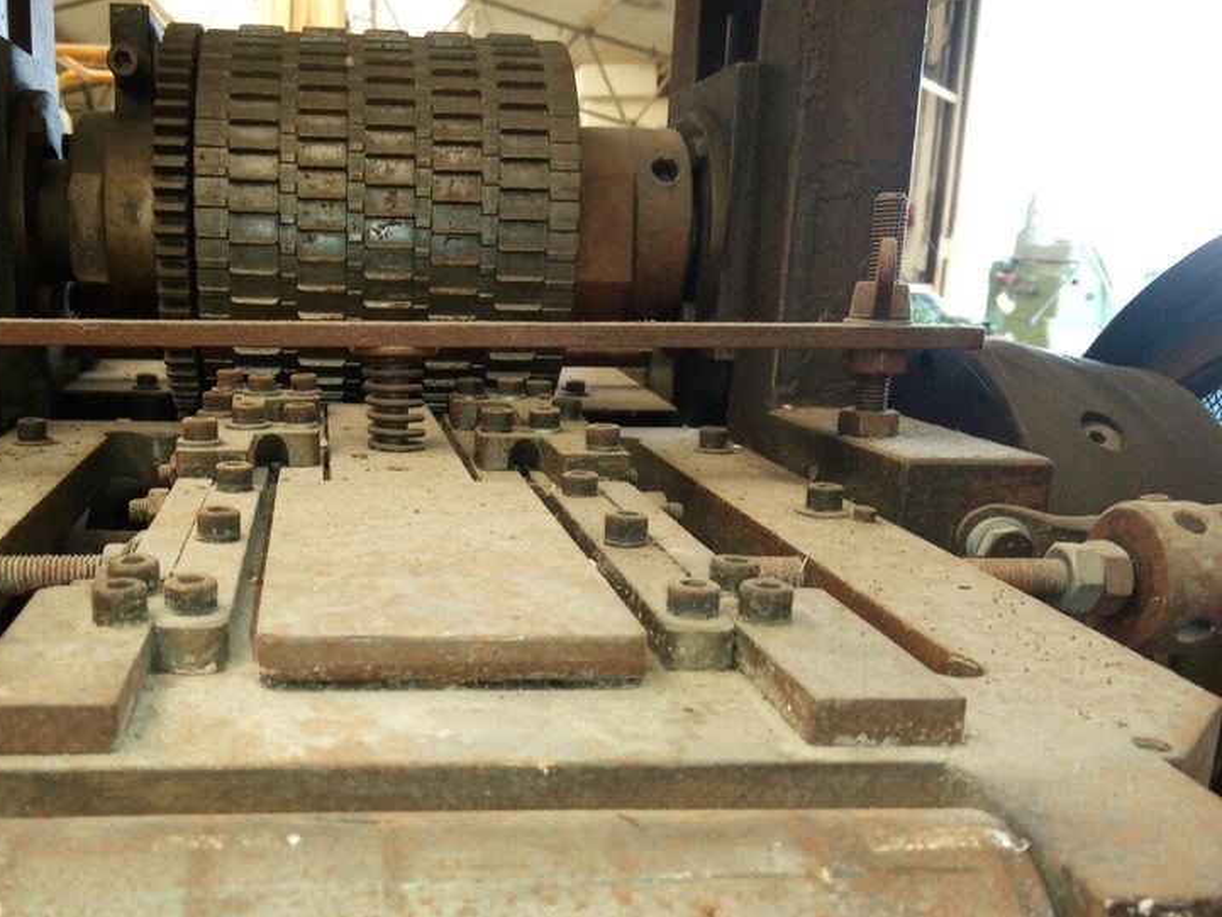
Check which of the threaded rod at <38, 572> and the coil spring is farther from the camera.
The coil spring
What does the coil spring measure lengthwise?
4.5 centimeters
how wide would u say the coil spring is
2.7 centimeters
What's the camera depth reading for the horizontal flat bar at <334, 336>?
74.0 centimeters
